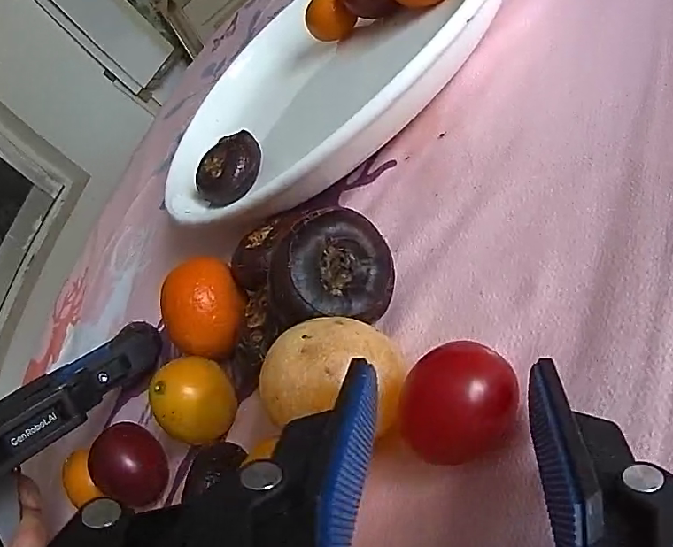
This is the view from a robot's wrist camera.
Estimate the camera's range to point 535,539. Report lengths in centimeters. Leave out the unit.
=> 10.6
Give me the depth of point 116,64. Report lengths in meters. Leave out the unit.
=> 1.428
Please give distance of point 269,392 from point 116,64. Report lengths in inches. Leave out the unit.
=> 61.5
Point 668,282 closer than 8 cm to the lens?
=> no
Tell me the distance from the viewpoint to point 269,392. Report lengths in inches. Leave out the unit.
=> 5.9
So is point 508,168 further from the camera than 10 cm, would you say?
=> yes
